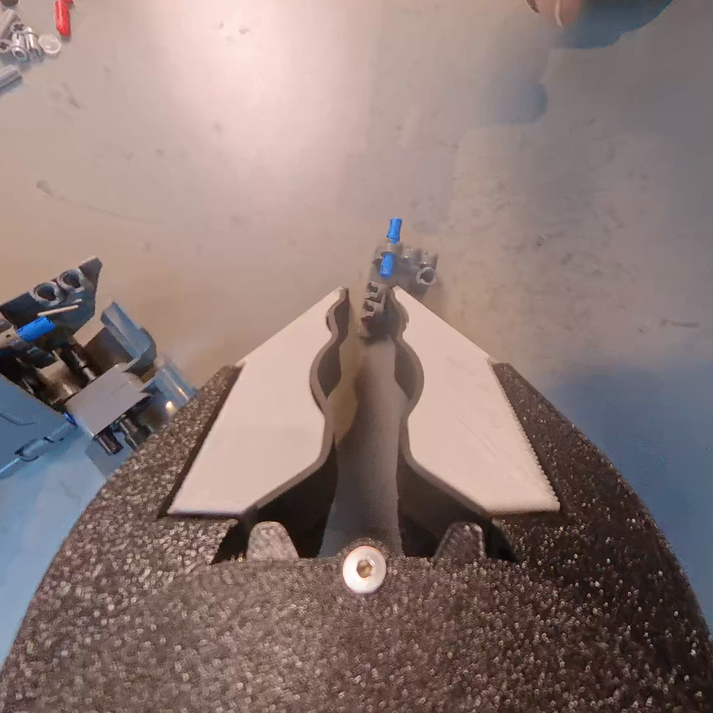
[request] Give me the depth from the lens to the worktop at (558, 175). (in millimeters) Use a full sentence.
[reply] In camera coordinates, the worktop at (558, 175) has a depth of 162 mm.
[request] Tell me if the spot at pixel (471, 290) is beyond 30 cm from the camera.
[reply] No.
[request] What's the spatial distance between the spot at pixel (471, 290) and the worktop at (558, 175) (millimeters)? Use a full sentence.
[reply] The 3D distance between the spot at pixel (471, 290) and the worktop at (558, 175) comes to 71 mm.
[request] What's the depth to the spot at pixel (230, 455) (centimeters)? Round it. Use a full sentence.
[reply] Relative to the camera, the spot at pixel (230, 455) sits at a depth of 8 cm.
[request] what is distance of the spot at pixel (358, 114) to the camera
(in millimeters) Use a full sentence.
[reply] The spot at pixel (358, 114) is at a depth of 167 mm.
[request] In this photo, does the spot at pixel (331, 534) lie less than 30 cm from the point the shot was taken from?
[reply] Yes.
